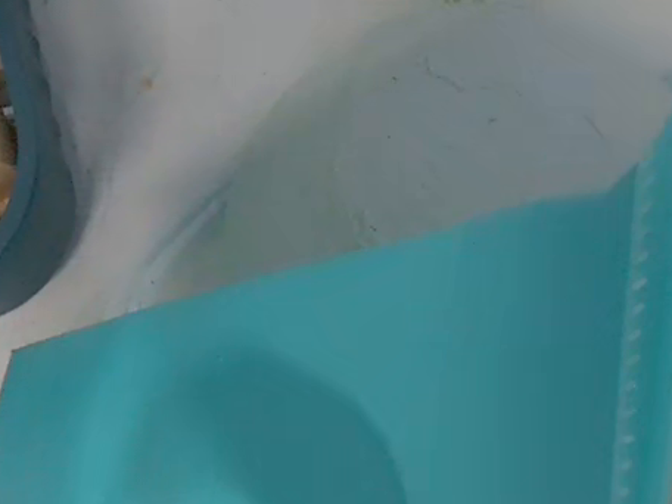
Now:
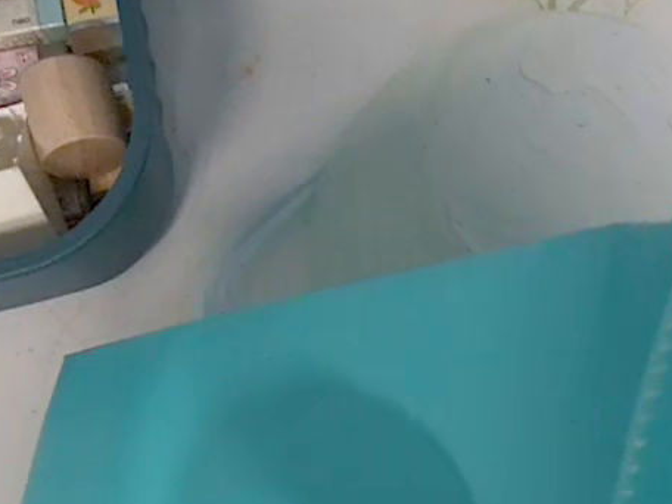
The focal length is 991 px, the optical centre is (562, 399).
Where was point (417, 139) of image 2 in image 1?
[326, 143]
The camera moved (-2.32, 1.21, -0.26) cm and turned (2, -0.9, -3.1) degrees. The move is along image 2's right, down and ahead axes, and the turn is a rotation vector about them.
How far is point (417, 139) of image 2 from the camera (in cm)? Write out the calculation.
In image 1: (326, 143)
Lens distortion: small, but non-square pixels can throw off triangulation
Estimated depth: about 38.7 cm
